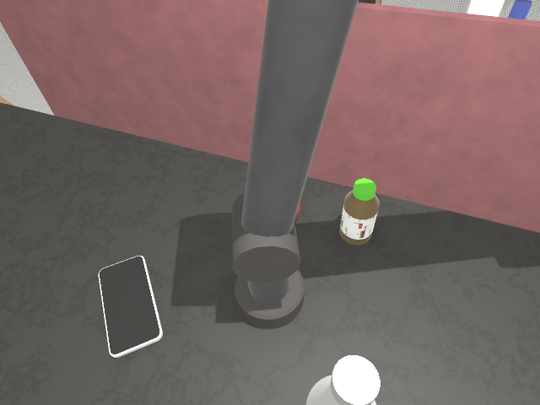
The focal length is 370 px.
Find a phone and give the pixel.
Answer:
(128,306)

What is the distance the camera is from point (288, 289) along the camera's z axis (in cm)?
49.8

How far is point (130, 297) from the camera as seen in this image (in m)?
0.532

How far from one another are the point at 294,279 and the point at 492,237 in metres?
0.323

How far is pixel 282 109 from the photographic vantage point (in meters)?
0.265

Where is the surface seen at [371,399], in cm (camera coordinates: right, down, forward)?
(6.3, 12.2, 23.2)

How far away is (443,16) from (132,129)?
854 millimetres

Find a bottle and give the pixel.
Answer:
[359, 213]

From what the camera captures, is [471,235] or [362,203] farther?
[471,235]

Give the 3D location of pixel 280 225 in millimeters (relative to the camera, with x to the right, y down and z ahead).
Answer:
(10, 23, 365)

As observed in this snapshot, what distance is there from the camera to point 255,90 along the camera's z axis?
32.70 inches

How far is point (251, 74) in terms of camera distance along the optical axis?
0.803 m

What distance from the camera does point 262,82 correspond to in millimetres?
265

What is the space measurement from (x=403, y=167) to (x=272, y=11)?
0.672 meters

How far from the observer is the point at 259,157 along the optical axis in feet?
1.010

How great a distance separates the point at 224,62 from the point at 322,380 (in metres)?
0.680

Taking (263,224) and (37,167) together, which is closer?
(263,224)

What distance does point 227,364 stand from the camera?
0.473 meters

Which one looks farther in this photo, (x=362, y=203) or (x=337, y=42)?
(x=362, y=203)
